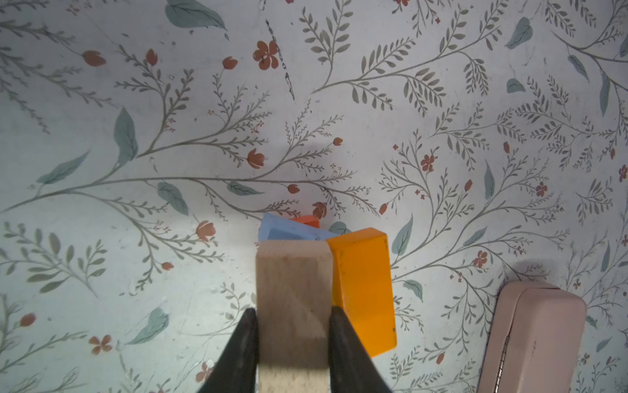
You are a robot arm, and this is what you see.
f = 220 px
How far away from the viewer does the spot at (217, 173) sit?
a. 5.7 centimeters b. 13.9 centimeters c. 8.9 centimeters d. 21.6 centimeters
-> b.
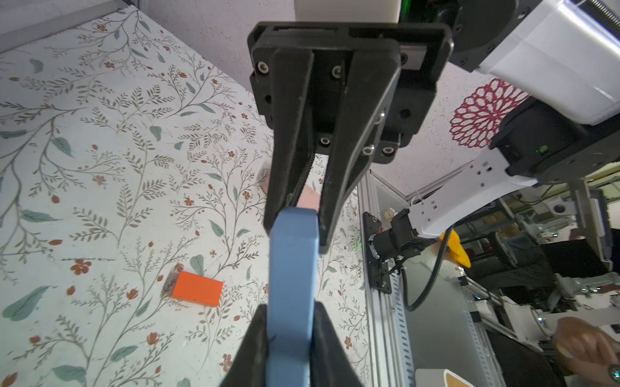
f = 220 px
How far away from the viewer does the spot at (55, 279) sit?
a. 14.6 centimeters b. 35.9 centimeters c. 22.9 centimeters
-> c.
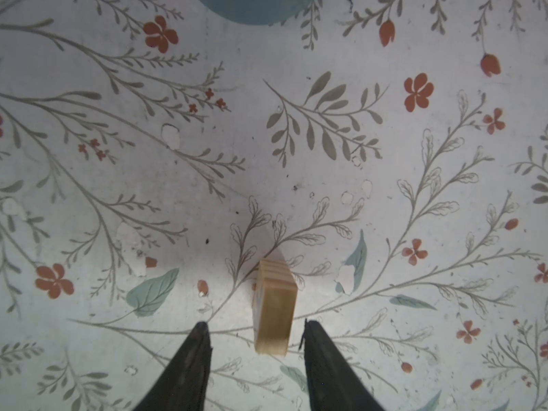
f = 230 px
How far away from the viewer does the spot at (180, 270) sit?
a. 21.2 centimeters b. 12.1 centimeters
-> b.
